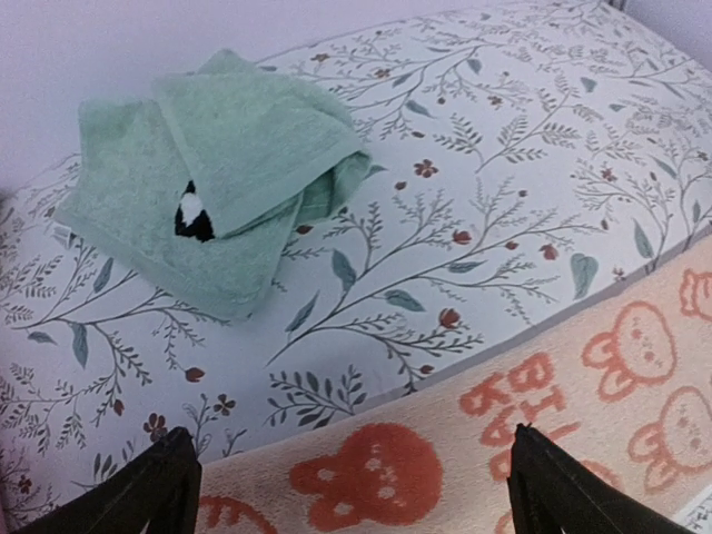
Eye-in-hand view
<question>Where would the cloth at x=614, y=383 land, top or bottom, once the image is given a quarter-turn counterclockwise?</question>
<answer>top</answer>
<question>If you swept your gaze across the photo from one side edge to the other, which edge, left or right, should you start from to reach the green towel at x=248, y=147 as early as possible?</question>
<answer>left</answer>
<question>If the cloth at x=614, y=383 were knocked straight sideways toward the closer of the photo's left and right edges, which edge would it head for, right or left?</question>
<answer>right</answer>
